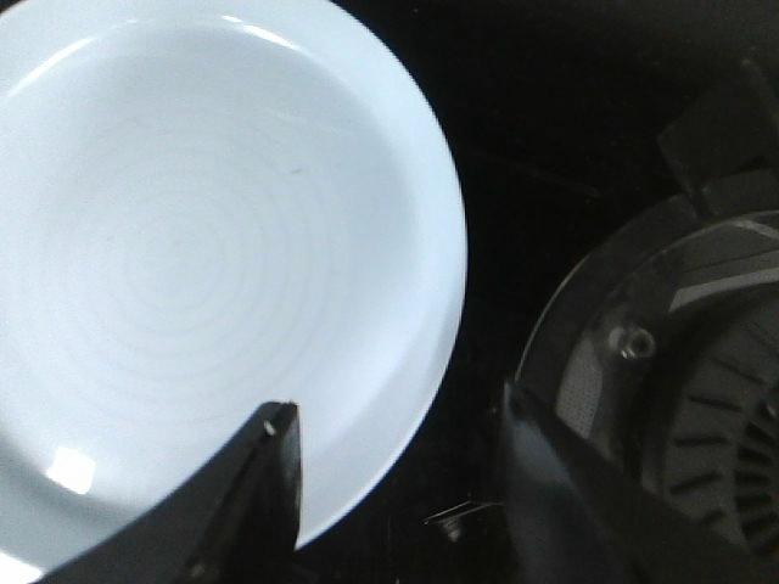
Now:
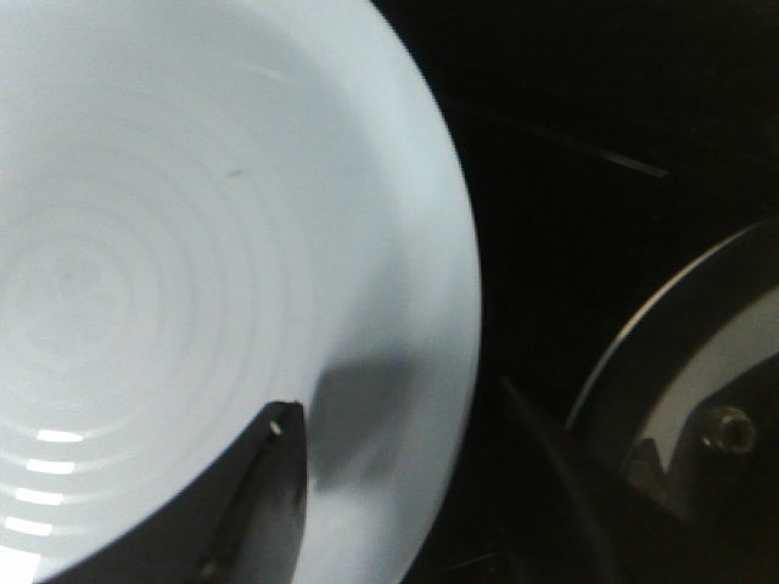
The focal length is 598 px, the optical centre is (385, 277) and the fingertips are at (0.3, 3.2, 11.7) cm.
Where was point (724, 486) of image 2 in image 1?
[635, 384]
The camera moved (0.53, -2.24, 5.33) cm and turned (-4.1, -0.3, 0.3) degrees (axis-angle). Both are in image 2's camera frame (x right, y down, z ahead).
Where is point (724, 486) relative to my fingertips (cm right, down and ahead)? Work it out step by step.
Same point in image 1: (635, 384)
Lens distortion: small
Corrected for the turn = (635, 384) rotated by (4.1, 0.3, -0.3) degrees = (637, 339)
Shift in y = 339 − 486 = -147 px
Pixels from centre = 339 − 277 = 62 px
Depth = (focal length × move down − pixels from centre × move ahead) / shift = (598 × (-2.24) − 62 × 5.33) / (-147) = (-1339.52 − 330.46) / (-147) = -1669.98 / (-147) = 11.4 cm
Right of the camera = (x − centre x) × depth / focal length = (724 − 385) × 11.4 / 598 = 6.5 cm
Down from the camera = (y − centre y) × depth / focal length = (486 − 277) × 11.4 / 598 = 4.0 cm
From the fingertips = (right, down, depth) − fingertips = (6.5, 4.0, 11.4) − (0.3, 3.2, 11.7) = (6.2, 0.8, -0.3) cm
Between the fingers? no
